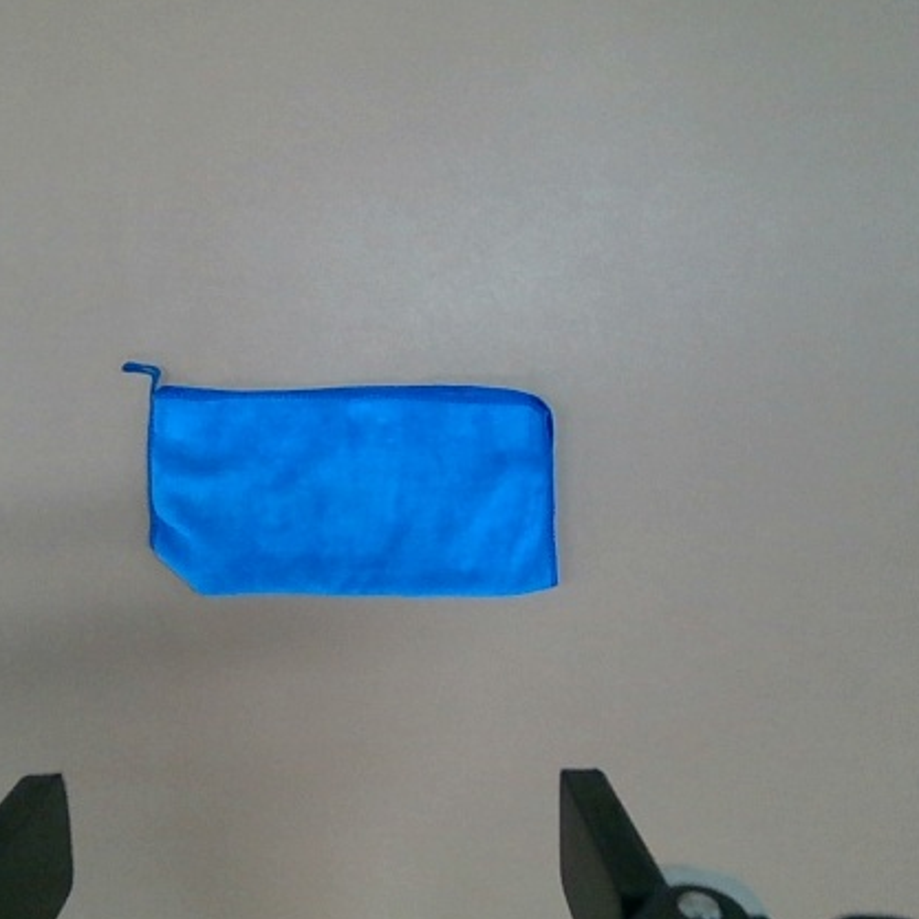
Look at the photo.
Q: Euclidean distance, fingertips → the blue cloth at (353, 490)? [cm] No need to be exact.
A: 44 cm
